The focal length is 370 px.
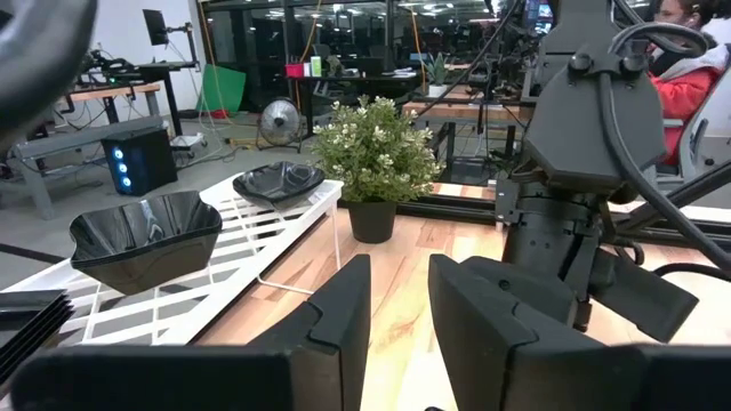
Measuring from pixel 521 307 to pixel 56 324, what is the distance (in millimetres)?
235

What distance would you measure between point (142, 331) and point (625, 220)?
0.65 meters

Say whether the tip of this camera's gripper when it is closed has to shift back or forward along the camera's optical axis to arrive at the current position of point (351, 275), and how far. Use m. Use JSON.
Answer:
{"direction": "back", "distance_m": 0.020}

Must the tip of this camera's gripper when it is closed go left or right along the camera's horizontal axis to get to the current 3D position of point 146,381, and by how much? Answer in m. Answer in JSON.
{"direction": "left", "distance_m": 0.032}

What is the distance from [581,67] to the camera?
195 millimetres

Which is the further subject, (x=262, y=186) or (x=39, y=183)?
(x=39, y=183)

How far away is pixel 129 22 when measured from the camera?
12.548 ft

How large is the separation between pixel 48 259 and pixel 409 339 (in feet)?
8.57

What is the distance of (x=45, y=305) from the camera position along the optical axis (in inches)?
7.61

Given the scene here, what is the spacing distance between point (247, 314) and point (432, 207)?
37.9cm

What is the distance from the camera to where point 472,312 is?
7.4 cm

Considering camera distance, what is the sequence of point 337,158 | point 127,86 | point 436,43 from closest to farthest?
point 337,158, point 127,86, point 436,43

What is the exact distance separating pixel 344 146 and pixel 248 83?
509.4 centimetres

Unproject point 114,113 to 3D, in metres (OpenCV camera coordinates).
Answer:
(-2.426, -0.921, 3.512)

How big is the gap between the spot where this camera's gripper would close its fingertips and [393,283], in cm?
39.6

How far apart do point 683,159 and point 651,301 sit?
6.831 feet

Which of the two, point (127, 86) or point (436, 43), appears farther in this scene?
point (436, 43)

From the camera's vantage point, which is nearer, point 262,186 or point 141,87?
point 262,186

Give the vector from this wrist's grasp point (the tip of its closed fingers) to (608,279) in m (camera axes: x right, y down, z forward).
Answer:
(0.143, 0.025, 0.125)

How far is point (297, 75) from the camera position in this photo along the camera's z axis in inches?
176.79

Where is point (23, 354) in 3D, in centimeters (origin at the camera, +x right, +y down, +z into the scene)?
(-16.4, 6.9, 17.5)

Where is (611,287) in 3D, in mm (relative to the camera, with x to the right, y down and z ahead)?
(157, 50, 236)

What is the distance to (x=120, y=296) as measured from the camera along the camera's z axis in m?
0.24

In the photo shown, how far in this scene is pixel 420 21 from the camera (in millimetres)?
3887

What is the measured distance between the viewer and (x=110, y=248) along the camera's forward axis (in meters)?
0.26

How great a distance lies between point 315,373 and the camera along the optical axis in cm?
4.3

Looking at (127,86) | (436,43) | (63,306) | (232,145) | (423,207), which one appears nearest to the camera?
(63,306)
